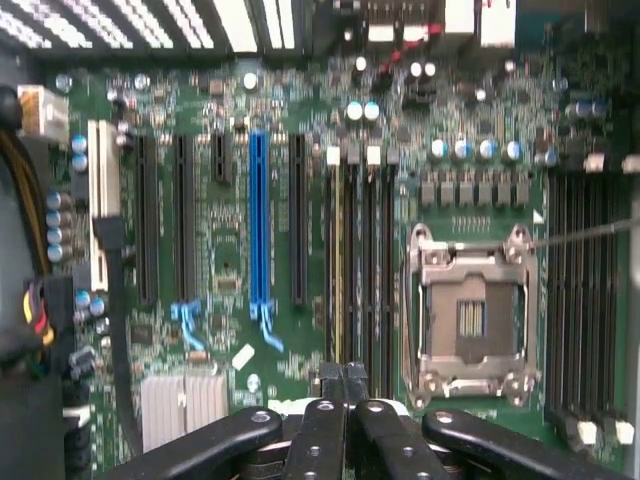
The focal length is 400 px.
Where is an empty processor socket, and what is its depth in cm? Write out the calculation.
Pixel: (470, 315)
Edges: (472, 243), (472, 394)
Size in the image = 394 − 243 = 151 px
Physical size ≈ 8.4 cm
Depth = focal length × physical size / size in the image = 400 × 8.4 / 151 = 22.3 cm
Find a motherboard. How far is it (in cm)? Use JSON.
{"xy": [230, 249], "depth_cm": 21.6}
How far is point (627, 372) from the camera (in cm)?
22.0
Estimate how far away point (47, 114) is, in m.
0.19
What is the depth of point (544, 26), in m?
0.21
